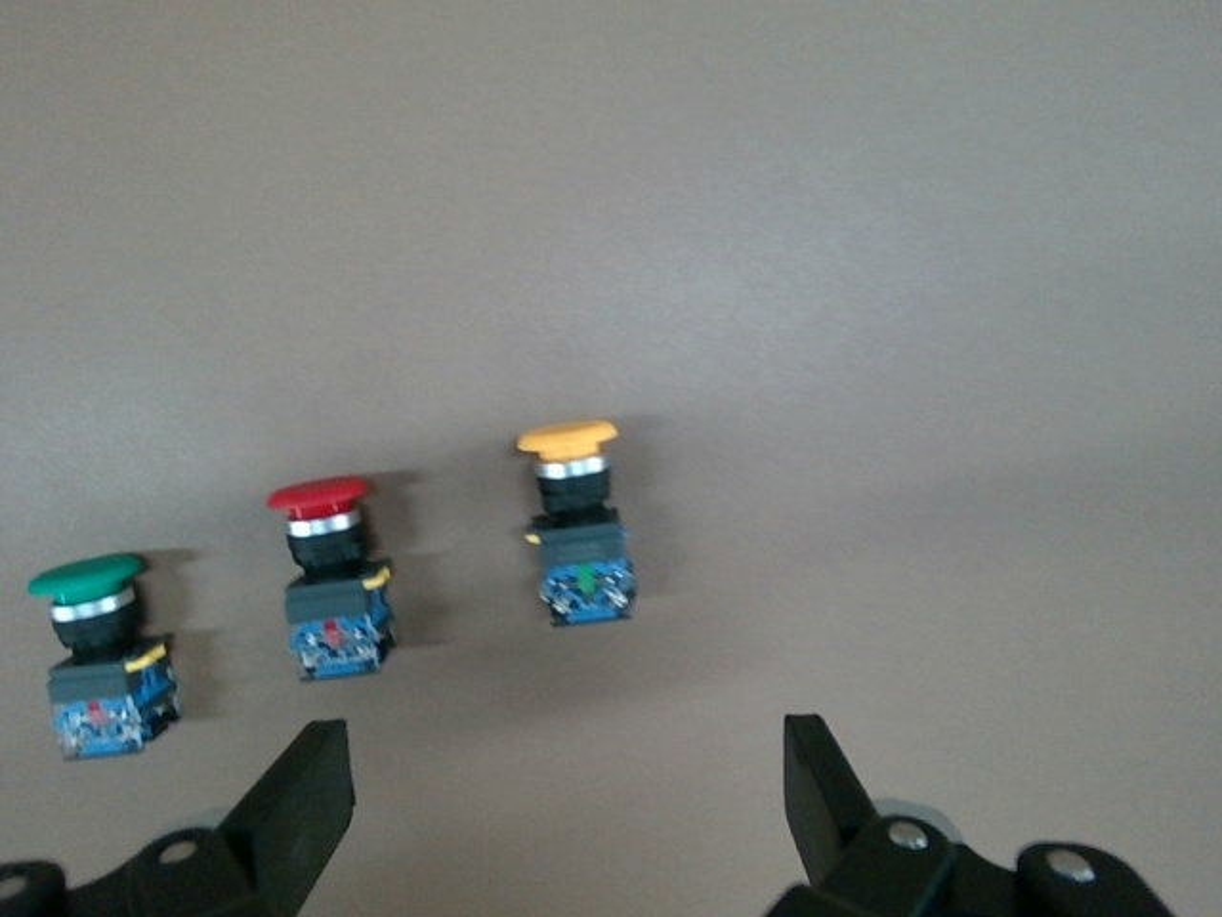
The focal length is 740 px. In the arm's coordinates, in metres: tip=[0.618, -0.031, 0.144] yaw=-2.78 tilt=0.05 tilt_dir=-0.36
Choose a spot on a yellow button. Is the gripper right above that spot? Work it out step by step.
Yellow button: at (573, 526)
Going straight down, the gripper lands at: (596, 585)
Error right in the image ≈ -0.009 m
Error up in the image ≈ 0.024 m
Image right, in the arm's axes = (cos(yaw), sin(yaw)) = (cos(-2.78), sin(-2.78)) = (-0.935, -0.354)
Image up, in the arm's axes = (-sin(yaw), cos(yaw)) = (0.354, -0.935)
Move = error right * image right + error up * image up = -0.009 * (-0.935, -0.354) + 0.024 * (0.354, -0.935) = (0.017, -0.019) m
Goal = tip + move = (0.618, -0.031) + (0.017, -0.019) = (0.635, -0.050) m
Distance to move = sqrt(0.017^2 + (-0.019)^2) = 0.025 m
Lined up (within 0.02 m)? 0.025 >= 0.02, so no
